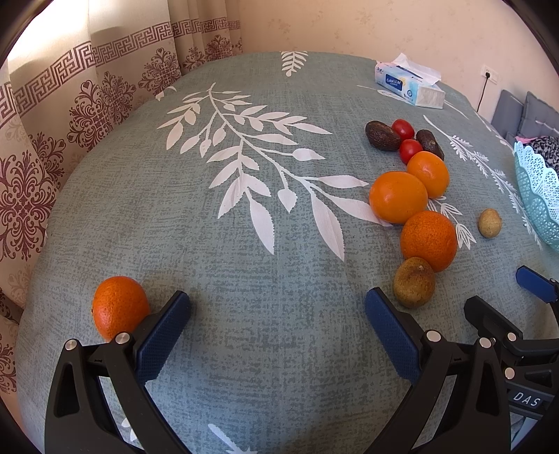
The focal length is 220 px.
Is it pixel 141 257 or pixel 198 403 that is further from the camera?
pixel 141 257

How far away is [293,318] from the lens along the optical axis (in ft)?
0.346

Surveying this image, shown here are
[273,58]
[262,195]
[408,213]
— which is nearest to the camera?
[408,213]

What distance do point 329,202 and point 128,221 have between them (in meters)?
0.160

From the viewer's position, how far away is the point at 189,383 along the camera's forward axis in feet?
0.274

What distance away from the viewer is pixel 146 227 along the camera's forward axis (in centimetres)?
14.3

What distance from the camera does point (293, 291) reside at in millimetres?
115

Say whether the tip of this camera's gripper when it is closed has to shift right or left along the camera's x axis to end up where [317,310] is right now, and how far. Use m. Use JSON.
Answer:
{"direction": "right", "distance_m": 0.022}

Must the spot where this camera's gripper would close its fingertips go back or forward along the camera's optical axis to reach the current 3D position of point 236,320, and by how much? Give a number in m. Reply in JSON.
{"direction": "back", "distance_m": 0.025}

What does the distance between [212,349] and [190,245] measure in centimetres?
6.9

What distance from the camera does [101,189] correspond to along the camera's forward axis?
0.160m

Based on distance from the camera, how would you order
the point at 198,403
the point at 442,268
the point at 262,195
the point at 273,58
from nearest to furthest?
the point at 198,403, the point at 442,268, the point at 262,195, the point at 273,58

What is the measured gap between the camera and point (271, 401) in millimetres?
80

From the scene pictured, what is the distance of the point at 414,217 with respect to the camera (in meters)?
0.110

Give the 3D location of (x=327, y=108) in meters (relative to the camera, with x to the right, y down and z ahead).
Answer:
(0.065, -0.158, 0.242)

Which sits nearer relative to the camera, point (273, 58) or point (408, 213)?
point (408, 213)

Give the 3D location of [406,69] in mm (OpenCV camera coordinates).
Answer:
(253, -316, 274)

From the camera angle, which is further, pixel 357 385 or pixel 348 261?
pixel 348 261

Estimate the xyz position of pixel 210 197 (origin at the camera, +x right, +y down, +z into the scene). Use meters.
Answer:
(-0.052, -0.026, 0.160)

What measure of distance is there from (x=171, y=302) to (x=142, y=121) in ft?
0.949

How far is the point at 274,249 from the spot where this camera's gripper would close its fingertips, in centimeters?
2.3

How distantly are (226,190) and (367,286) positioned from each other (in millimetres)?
121

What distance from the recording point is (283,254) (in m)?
0.130

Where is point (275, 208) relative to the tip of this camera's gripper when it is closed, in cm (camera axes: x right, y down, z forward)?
(-0.1, -5.0, 2.1)

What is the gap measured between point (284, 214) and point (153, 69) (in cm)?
51.6

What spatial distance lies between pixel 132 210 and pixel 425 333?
0.209m

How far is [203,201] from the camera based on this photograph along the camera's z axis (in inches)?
6.20
